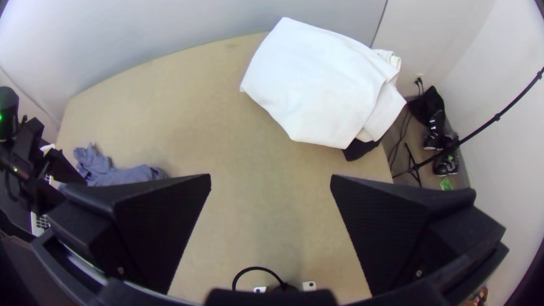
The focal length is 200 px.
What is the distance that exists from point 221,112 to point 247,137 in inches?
3.63

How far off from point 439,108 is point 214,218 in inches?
67.85

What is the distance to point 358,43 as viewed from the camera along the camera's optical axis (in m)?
0.321

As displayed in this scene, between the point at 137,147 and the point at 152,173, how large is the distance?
0.126 m

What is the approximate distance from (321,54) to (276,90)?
0.340 feet

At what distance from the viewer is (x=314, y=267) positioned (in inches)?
11.43

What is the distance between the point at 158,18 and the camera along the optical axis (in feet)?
1.525

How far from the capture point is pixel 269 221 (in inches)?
13.15

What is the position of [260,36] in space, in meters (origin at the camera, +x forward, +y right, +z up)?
(0.546, -0.035, 0.285)

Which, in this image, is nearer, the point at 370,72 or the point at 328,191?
the point at 370,72

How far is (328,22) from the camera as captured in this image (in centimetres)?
62.0

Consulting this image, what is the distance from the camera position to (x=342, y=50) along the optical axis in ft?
0.994

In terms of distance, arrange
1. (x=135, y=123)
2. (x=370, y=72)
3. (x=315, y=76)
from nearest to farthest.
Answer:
(x=370, y=72), (x=315, y=76), (x=135, y=123)

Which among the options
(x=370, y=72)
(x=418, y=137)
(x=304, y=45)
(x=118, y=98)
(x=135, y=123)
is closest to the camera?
(x=370, y=72)

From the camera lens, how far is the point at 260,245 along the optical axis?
12.44 inches

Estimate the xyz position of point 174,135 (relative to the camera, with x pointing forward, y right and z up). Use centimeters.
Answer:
(42.2, -23.3, -1.2)

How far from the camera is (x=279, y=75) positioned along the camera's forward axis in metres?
0.344

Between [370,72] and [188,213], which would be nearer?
[188,213]

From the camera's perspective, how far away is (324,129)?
30.0cm

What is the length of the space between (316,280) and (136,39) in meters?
0.843

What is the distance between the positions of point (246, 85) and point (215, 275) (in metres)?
0.392

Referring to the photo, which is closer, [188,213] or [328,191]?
[188,213]

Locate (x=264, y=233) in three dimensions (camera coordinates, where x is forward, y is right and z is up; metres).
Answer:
(0.325, -0.015, -0.192)
